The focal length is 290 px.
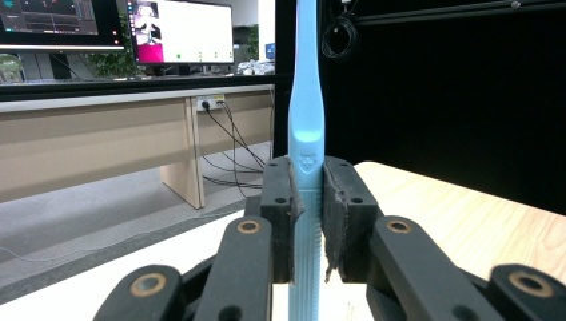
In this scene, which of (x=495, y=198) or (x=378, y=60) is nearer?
(x=495, y=198)

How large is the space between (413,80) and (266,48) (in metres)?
1.362

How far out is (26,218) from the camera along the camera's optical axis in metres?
1.671

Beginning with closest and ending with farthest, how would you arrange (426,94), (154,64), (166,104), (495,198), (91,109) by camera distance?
(495,198), (426,94), (91,109), (166,104), (154,64)

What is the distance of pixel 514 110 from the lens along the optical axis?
95.0 cm

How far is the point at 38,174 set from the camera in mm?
1212

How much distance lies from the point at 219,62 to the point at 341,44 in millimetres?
888

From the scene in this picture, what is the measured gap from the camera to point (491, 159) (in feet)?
3.372

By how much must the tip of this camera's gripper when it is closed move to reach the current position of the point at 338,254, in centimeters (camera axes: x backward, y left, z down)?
(3.4, -0.6, 1.8)

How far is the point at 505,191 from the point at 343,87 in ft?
2.551

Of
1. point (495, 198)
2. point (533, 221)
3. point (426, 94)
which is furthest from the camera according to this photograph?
point (426, 94)

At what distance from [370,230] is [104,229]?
6.062ft

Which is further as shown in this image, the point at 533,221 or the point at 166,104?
the point at 166,104

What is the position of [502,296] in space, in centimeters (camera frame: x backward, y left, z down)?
(-5.3, -4.1, 2.5)

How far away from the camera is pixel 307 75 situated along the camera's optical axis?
8.9cm

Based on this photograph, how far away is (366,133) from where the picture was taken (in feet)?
4.501

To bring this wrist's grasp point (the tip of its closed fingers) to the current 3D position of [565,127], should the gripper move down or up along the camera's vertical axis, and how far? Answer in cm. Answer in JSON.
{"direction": "up", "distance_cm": 10.7}

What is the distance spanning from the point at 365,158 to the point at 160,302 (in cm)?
142.6

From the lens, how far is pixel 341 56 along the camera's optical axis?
1233 millimetres

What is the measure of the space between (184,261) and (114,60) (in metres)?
3.504

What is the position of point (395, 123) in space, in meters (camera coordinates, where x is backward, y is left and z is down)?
(-1.255, -0.489, -0.161)

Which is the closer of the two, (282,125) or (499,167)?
(499,167)

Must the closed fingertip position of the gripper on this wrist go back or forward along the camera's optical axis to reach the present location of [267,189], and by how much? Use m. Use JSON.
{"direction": "back", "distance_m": 0.028}

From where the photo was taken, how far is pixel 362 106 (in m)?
1.349

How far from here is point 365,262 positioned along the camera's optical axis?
80 mm

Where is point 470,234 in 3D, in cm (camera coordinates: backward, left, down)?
(-40.7, -26.5, 10.4)

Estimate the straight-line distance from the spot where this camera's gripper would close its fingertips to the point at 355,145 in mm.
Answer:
1364
